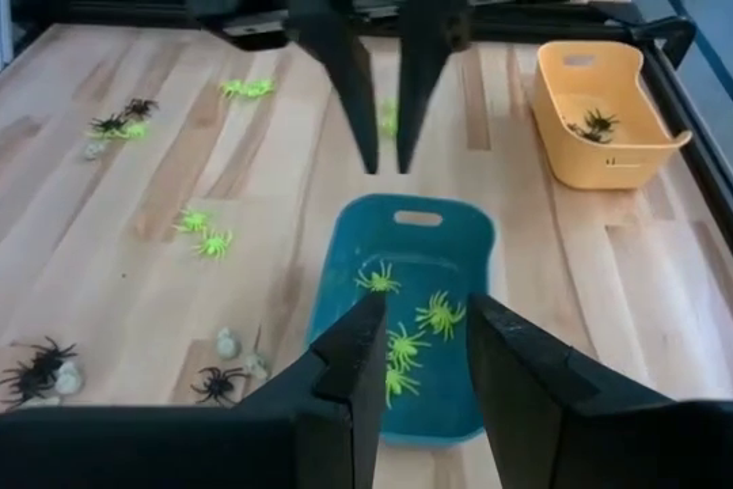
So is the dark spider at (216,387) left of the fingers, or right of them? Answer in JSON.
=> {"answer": "left"}
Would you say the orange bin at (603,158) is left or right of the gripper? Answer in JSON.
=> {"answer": "right"}
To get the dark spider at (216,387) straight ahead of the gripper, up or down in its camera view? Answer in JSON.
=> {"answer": "down"}
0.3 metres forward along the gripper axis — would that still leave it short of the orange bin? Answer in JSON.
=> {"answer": false}
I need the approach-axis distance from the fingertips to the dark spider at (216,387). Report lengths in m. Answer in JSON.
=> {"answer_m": 0.131}
